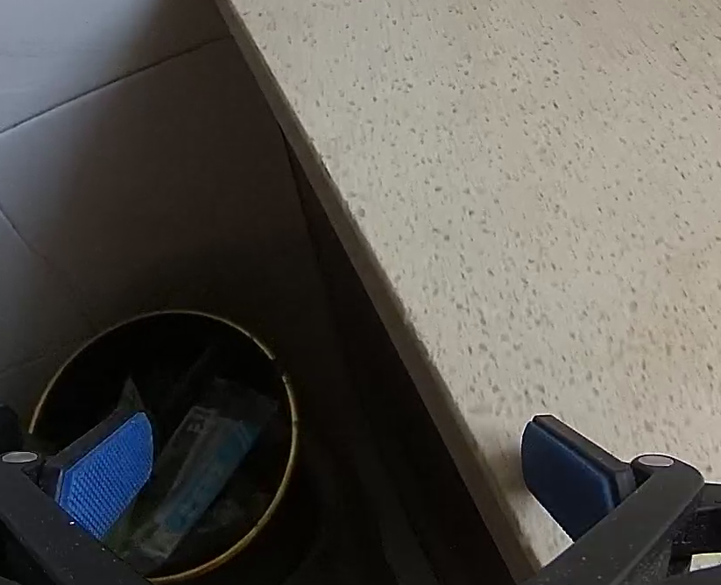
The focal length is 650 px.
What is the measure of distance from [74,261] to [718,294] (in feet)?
1.565

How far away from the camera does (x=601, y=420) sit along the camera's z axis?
0.163 m

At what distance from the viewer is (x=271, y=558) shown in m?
0.467

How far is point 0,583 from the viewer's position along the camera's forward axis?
0.059 meters

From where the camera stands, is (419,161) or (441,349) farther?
(419,161)

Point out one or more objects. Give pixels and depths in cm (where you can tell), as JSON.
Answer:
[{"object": "speckled beige table", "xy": [648, 101], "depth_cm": 22.8}, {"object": "bin", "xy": [280, 425]}]

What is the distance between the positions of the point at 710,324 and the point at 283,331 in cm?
55.2

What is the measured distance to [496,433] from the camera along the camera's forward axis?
0.164 meters

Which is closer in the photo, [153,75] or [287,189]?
[153,75]

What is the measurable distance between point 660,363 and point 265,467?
14.89 inches

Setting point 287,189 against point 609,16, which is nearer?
point 609,16

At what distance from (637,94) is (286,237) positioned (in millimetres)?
395

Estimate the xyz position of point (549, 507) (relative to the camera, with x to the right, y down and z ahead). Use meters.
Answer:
(0.038, 0.043, 0.123)

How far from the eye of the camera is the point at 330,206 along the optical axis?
0.746ft

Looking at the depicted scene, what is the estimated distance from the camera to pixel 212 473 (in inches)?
18.85

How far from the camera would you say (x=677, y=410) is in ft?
0.528

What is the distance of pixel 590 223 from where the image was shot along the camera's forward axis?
7.83 inches

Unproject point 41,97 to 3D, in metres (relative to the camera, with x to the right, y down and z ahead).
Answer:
(-0.212, -0.129, 0.389)
